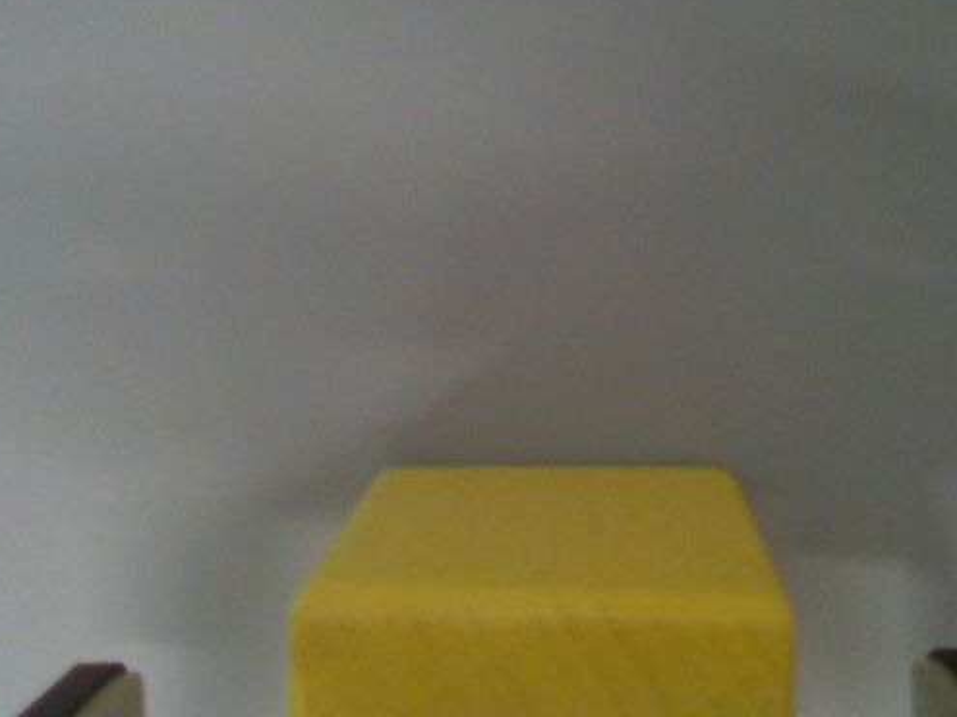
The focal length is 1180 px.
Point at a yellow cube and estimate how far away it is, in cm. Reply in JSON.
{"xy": [476, 592], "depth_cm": 10.3}
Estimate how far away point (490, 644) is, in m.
0.10
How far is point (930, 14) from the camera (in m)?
0.14
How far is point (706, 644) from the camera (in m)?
0.10
